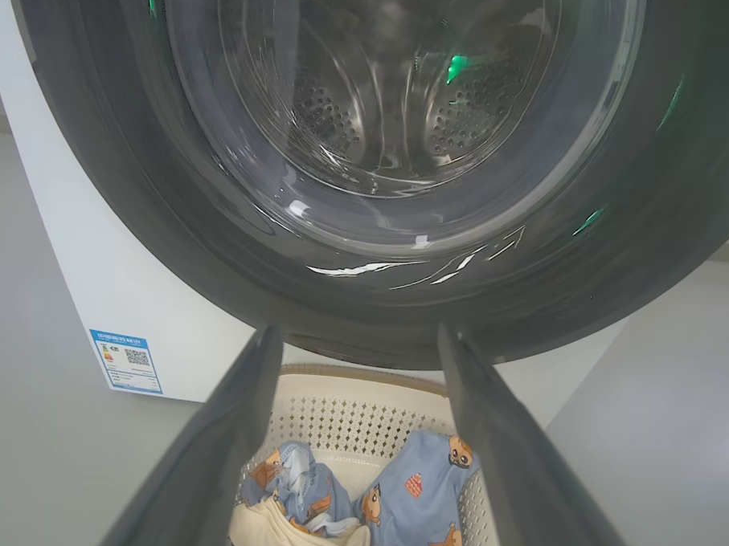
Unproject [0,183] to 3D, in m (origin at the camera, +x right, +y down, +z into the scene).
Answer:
(-0.882, -0.218, 0.961)

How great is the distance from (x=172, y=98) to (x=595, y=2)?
1.012ft

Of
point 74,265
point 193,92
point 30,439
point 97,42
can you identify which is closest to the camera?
point 97,42

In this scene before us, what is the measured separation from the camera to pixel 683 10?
232 millimetres

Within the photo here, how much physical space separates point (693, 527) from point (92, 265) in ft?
2.73

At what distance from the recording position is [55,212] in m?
0.38

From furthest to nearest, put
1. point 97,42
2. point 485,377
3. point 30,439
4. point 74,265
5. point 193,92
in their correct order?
point 30,439, point 74,265, point 193,92, point 97,42, point 485,377

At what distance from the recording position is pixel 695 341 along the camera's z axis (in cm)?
86.2

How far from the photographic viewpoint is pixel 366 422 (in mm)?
500

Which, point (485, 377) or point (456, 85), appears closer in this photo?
point (485, 377)

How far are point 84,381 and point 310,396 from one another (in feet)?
1.13

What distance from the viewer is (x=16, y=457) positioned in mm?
464

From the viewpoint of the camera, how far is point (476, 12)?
29.5 cm

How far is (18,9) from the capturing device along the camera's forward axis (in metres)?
0.26

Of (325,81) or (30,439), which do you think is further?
(30,439)

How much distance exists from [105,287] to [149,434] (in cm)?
21.7

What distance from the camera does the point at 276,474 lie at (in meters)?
0.41

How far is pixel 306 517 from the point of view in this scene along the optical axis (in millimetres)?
372

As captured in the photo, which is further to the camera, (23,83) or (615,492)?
(615,492)

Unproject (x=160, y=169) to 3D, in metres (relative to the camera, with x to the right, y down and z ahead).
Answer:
(-0.161, -0.082, 0.321)

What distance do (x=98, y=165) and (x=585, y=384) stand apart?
785mm

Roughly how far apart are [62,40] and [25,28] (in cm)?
2.4

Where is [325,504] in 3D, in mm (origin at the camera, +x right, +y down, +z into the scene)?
(-39, 240, 397)
